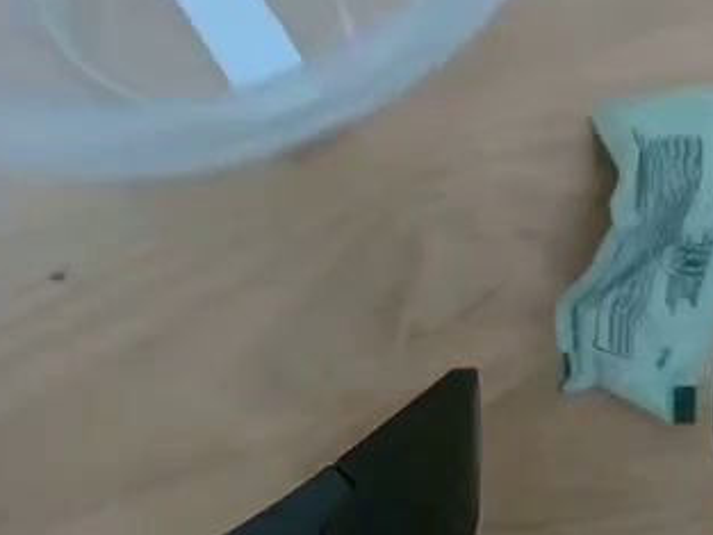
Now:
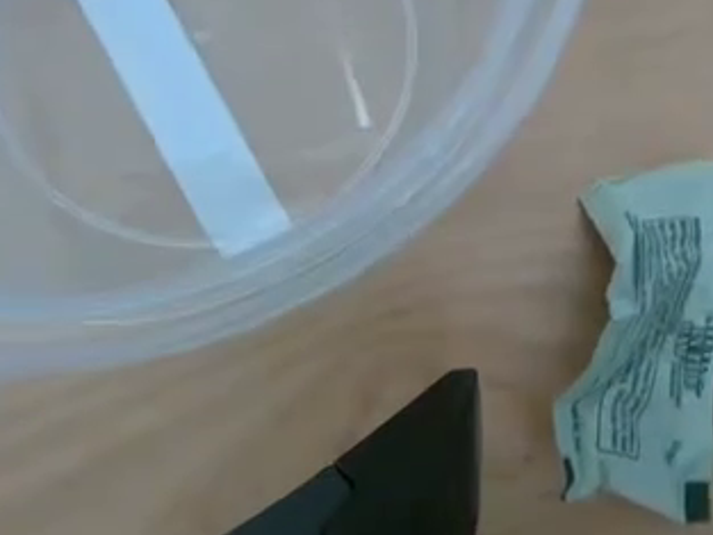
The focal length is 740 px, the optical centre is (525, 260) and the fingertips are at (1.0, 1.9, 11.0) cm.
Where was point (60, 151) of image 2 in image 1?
[98, 33]
